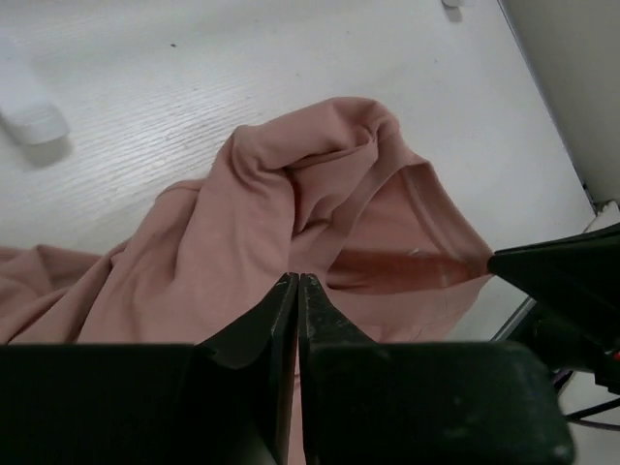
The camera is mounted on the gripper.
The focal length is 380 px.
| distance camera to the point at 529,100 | 53.2 cm. |
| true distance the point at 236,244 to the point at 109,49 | 18.4 cm. |
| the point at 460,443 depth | 2.9 cm. |
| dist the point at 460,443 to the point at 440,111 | 46.5 cm. |
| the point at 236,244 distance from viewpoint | 24.5 cm. |
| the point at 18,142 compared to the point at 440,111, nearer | The point at 18,142. |
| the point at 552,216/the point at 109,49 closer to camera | The point at 109,49. |
